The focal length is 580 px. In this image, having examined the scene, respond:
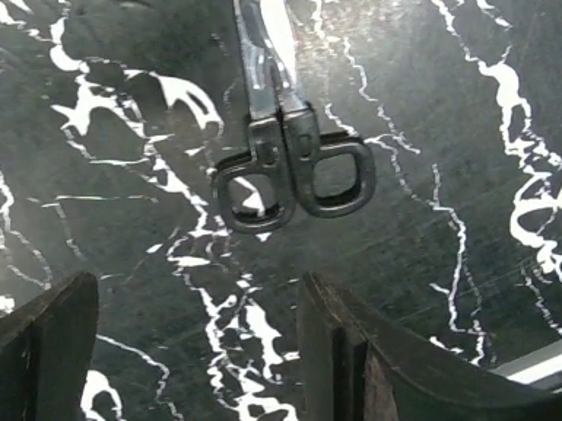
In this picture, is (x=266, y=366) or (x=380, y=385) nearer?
(x=380, y=385)

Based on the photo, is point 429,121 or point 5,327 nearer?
point 5,327

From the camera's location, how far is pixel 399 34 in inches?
8.03

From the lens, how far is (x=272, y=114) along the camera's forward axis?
0.692ft

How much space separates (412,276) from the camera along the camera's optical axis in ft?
0.84

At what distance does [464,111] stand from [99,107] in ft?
0.44

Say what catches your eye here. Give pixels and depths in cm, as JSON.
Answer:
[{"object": "scissors", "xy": [285, 160], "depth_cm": 21.9}]

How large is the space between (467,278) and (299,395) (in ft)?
0.32

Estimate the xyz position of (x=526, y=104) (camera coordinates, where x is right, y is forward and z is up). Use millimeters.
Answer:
(91, 223, 40)

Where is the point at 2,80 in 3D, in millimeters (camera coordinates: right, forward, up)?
(-98, 193, 46)

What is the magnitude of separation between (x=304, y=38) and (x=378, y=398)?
0.485 ft

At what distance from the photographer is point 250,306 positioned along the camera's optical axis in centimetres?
25.5

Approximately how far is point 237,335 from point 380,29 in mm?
145

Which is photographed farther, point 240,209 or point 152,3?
point 240,209

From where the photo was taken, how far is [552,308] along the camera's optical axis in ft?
0.90

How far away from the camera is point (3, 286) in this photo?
0.23 m

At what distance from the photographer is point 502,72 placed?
21.6 cm

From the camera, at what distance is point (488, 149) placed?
230 millimetres
